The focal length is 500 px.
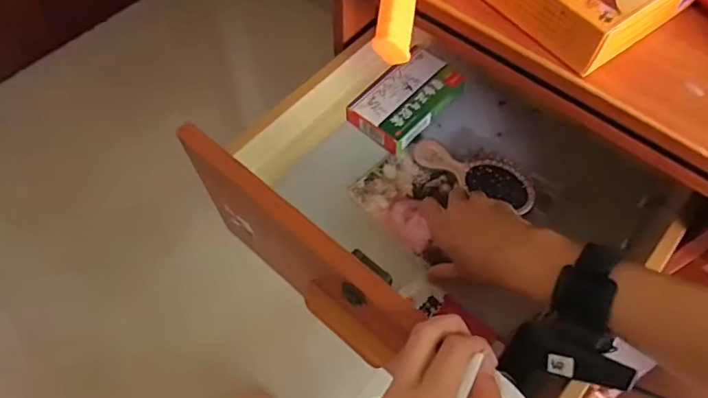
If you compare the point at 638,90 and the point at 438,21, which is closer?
the point at 638,90

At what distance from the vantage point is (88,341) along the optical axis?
49.09 inches

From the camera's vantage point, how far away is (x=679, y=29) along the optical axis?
0.37m

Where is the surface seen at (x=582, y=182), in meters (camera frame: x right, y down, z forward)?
(0.259, -0.018, 0.571)

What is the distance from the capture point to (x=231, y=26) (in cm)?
160.8

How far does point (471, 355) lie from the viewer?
30.2 centimetres

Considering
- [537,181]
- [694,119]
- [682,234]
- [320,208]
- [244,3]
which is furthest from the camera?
[244,3]

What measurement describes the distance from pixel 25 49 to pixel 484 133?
52.31 inches

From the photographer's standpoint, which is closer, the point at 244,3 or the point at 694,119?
the point at 694,119

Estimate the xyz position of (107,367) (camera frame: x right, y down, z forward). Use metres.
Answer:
(-0.619, 0.423, 1.264)

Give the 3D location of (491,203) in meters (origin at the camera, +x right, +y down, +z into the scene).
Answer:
(0.117, 0.004, 0.428)

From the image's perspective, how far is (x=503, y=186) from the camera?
1.659ft

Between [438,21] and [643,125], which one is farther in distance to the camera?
[438,21]

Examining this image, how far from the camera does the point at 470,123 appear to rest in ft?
1.92

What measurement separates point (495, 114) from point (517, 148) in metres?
0.05

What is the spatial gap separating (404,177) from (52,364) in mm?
1071

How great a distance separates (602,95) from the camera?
13.22 inches

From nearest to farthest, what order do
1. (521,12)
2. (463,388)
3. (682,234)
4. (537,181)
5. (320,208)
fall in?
1. (463,388)
2. (521,12)
3. (682,234)
4. (537,181)
5. (320,208)

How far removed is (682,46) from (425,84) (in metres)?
0.26

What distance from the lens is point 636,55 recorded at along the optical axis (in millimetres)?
352

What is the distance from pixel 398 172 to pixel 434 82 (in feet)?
0.37

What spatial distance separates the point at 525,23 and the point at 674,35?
11.3 cm

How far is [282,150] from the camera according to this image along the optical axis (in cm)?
49.5
